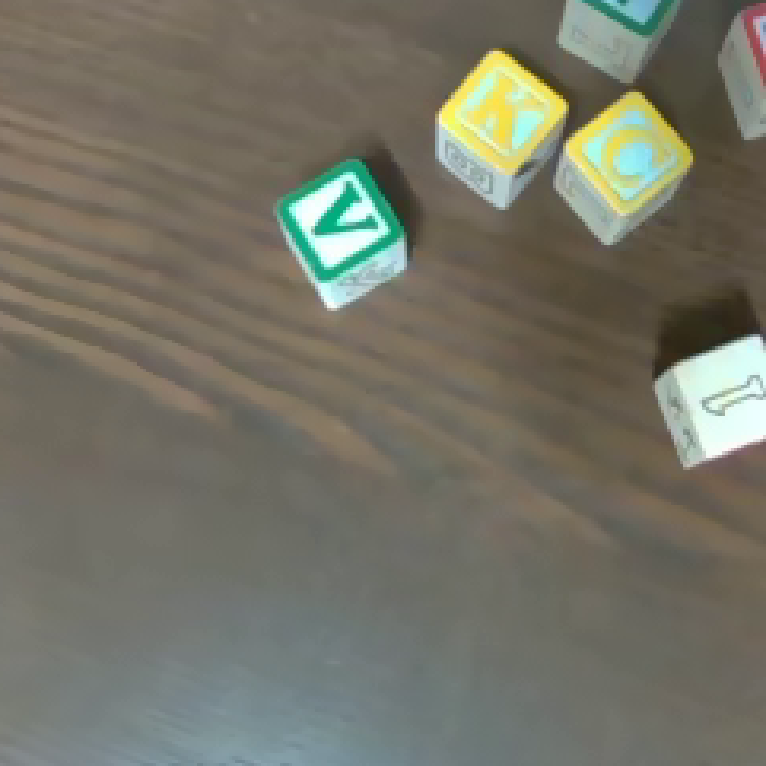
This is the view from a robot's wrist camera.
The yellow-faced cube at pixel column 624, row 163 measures 1.5 inches across.
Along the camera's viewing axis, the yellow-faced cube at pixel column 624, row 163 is 12.4 inches out.
